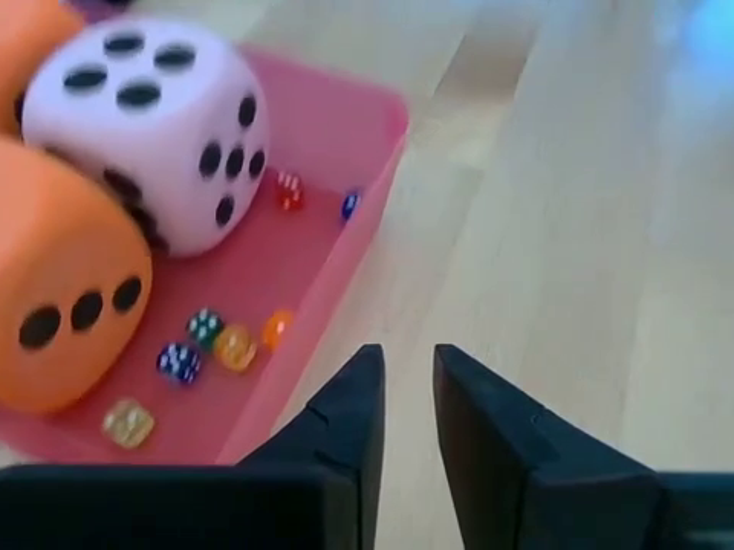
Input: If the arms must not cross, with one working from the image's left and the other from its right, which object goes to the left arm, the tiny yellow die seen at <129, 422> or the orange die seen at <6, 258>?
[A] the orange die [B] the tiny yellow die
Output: A
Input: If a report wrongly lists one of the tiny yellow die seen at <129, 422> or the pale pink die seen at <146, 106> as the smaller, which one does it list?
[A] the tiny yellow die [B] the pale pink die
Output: B
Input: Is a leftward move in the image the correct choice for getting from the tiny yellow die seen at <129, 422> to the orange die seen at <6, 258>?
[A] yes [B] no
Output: A
